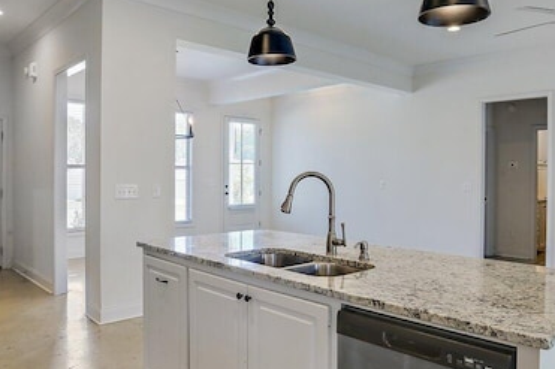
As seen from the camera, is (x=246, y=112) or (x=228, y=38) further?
(x=246, y=112)

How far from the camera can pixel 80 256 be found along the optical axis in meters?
7.25

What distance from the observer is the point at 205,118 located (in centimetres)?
832

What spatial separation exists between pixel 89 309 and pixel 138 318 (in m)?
0.44

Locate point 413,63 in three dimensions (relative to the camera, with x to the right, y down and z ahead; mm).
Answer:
(1939, -1721, 6759)

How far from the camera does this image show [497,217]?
759 centimetres

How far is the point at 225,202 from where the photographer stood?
28.2 ft

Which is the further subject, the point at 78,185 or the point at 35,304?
the point at 78,185

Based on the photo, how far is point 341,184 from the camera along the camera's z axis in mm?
7960

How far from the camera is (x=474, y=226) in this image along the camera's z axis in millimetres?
6296

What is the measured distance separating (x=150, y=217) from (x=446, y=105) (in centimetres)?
442

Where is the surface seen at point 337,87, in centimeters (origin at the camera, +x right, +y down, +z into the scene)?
(100, -161, 792)

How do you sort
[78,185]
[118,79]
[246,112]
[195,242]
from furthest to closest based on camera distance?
[246,112]
[78,185]
[118,79]
[195,242]

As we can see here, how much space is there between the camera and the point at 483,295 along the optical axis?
5.10ft

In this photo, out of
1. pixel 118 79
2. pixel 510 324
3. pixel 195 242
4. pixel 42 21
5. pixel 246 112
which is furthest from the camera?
pixel 246 112

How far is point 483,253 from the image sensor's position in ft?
21.5

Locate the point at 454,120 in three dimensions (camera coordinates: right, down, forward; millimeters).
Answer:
(2435, -887, 6540)

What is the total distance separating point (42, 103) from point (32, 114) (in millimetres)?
414

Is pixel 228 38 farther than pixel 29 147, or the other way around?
pixel 29 147

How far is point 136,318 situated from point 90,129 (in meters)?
1.65

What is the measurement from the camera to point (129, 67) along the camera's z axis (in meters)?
4.05

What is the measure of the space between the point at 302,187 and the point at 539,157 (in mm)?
4149

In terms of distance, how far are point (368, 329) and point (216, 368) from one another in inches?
36.4
